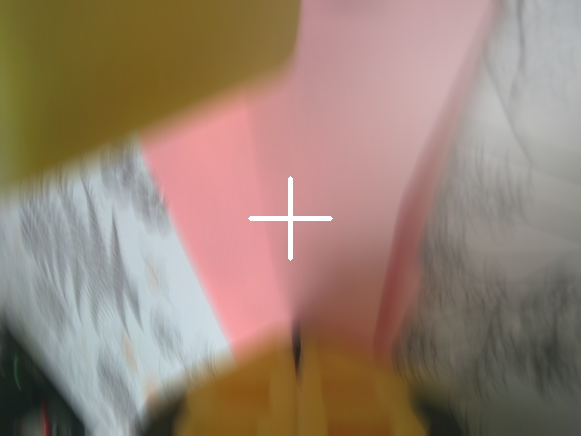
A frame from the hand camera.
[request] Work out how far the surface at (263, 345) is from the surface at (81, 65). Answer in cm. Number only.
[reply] 7.0
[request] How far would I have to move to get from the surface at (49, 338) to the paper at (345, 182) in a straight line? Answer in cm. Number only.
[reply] 32.9
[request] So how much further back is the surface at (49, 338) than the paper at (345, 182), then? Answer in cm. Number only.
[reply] 22.4
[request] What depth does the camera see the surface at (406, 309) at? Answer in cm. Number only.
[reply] 7.0
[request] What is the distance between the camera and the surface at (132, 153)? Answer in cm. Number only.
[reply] 12.0
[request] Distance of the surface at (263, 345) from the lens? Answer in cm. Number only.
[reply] 8.3
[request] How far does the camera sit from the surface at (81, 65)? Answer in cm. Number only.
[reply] 2.8
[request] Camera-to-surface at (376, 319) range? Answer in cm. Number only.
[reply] 7.5
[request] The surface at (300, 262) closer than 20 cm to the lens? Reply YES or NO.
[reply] YES
